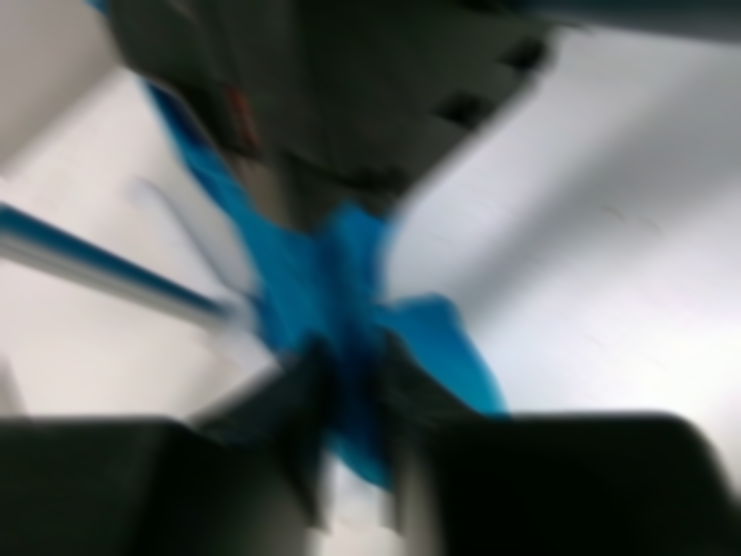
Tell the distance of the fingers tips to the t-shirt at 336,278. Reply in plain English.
About 0.039 m from the t-shirt at 336,278.
